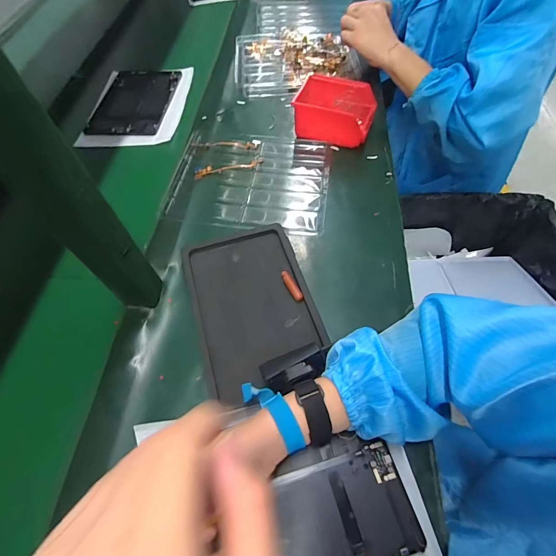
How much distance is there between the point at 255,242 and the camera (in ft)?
1.664

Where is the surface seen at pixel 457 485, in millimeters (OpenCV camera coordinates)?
(229, 265, 423)

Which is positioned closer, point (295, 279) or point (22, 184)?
point (22, 184)

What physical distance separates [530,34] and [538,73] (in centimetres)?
5.8

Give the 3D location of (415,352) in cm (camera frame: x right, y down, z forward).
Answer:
(14.3, 7.7, 34.4)

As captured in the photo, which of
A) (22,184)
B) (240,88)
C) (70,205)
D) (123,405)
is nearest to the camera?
(22,184)

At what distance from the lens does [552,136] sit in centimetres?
161.9

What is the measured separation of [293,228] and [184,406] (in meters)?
0.303

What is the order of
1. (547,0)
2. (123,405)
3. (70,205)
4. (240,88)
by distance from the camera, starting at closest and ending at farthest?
(70,205), (123,405), (547,0), (240,88)

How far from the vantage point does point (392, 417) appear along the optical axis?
12.42 inches

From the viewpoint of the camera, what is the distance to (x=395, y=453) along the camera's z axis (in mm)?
355

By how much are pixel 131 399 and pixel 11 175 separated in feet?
0.867

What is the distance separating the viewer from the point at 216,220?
1.803 ft

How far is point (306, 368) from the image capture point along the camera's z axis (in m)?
0.363

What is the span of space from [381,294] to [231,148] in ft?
1.302

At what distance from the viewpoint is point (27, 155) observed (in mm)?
264

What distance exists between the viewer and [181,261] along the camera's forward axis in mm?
491

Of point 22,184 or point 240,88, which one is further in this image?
point 240,88

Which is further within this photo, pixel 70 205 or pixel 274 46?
pixel 274 46

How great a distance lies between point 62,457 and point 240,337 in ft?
0.841

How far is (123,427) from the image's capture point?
377 millimetres

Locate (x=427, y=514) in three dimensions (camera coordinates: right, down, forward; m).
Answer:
(0.147, 0.232, 0.325)

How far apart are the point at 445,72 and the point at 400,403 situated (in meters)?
0.580
